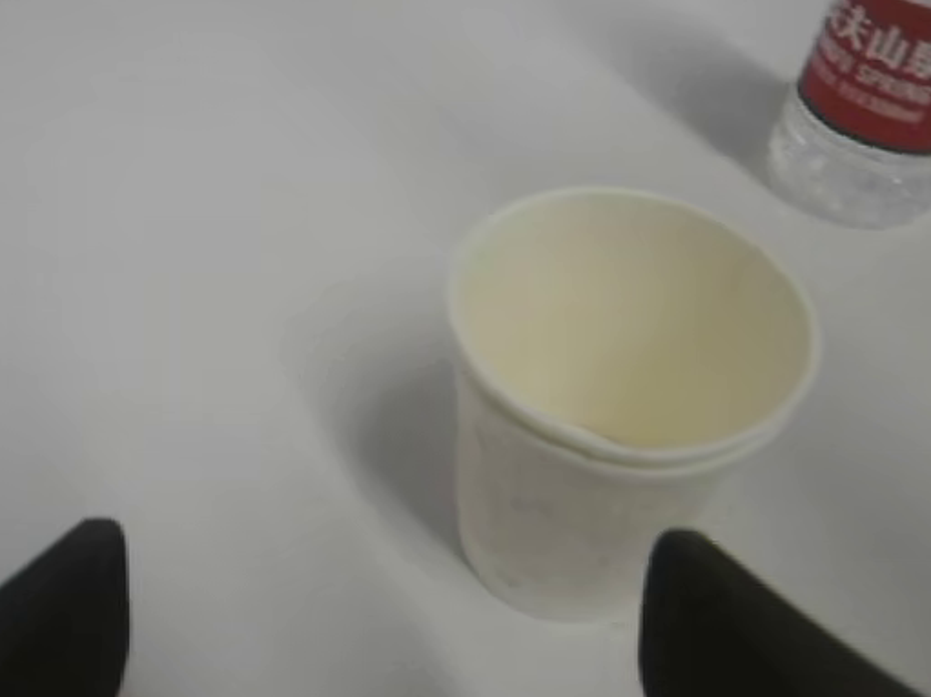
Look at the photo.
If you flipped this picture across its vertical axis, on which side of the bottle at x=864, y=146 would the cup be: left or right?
right
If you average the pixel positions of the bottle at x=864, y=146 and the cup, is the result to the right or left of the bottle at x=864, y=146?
left
